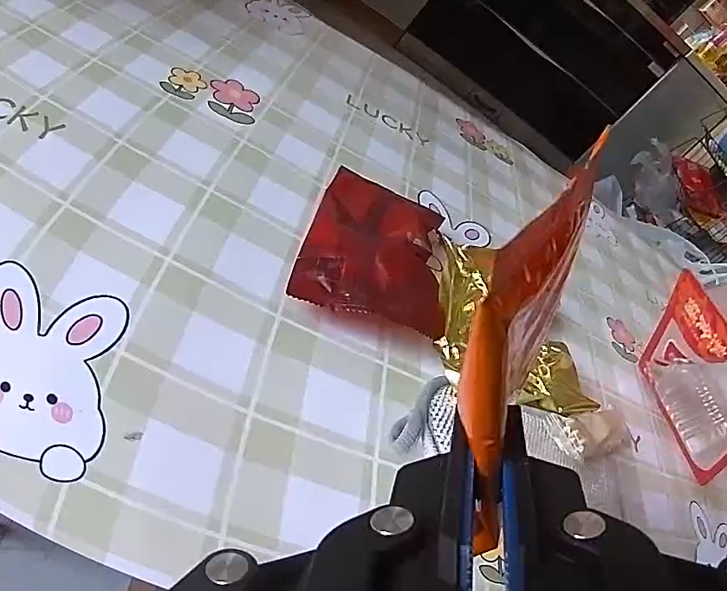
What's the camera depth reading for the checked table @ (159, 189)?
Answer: Roughly 29.2 centimetres
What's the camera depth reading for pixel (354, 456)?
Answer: Roughly 25.4 centimetres
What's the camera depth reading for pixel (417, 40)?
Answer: Roughly 202.2 centimetres
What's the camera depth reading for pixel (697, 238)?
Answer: Roughly 151.5 centimetres
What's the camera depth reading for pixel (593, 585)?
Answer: Roughly 6.6 centimetres
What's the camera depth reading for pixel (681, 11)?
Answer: Roughly 190.9 centimetres
